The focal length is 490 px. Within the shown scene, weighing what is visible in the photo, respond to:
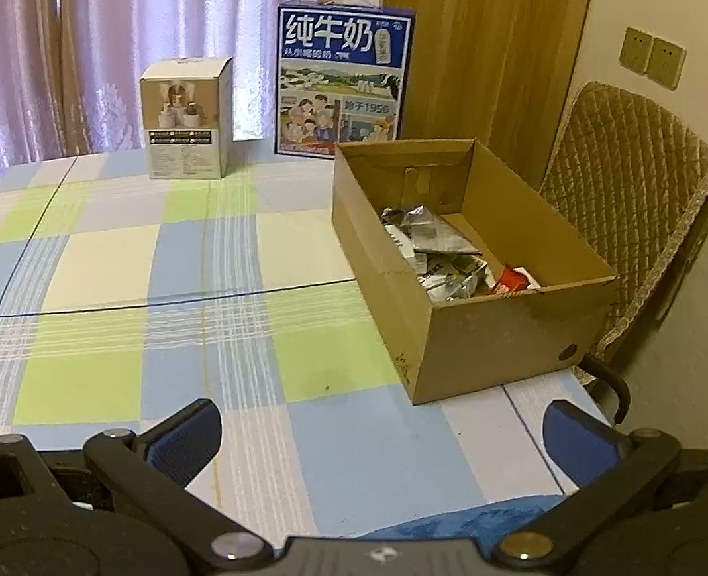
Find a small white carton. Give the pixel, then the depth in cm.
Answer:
(187,117), 73.0 cm

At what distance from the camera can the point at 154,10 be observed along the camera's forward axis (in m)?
1.336

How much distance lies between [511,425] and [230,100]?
675 mm

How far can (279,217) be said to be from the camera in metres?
0.727

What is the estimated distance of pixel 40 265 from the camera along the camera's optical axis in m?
0.598

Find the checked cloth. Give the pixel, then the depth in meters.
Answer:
(126,286), 0.580 meters

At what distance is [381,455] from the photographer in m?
0.430

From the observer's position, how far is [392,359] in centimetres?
52.1

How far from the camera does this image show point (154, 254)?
0.636 metres

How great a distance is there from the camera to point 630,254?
85.8cm

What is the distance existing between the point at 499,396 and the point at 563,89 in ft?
2.884

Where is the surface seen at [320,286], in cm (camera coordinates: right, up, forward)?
(-4.1, 0.2, 61.0)

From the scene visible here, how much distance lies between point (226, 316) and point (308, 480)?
0.750 feet

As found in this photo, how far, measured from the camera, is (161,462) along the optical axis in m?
0.101

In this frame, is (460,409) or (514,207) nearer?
(460,409)

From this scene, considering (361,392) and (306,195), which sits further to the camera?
(306,195)

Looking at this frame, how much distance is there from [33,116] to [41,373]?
1370mm

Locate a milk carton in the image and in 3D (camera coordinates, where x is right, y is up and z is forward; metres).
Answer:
(342,81), at (-0.024, 0.347, 0.790)

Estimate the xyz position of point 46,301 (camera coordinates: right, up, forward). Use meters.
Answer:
(-0.391, -0.017, 0.545)

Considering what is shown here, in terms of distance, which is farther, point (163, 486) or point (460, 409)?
point (460, 409)
